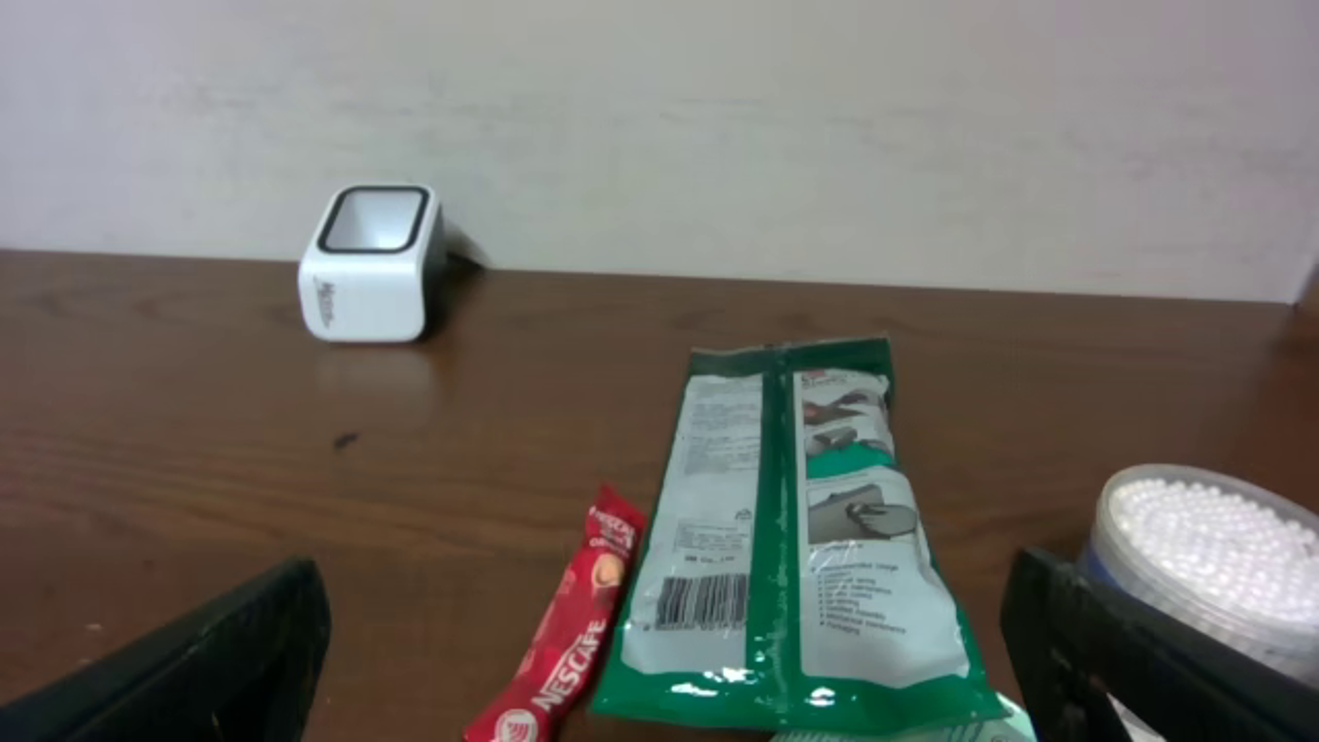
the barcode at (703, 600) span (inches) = 1.4
